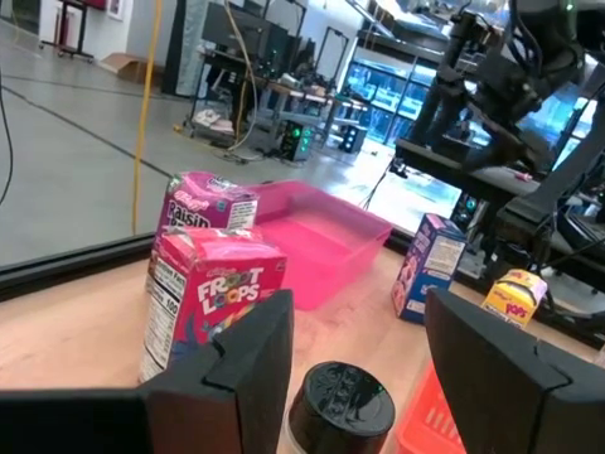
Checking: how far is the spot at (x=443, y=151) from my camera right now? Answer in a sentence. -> The spot at (x=443, y=151) sits about 1.18 metres away.
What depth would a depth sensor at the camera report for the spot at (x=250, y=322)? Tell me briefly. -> 0.08 metres or so.
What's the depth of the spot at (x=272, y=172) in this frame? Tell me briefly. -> Close to 4.37 metres.
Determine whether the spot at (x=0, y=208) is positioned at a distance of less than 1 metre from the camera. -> No.
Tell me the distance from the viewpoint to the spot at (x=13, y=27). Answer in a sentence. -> I'd estimate 6.14 metres.
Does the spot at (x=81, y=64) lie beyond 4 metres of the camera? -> Yes.
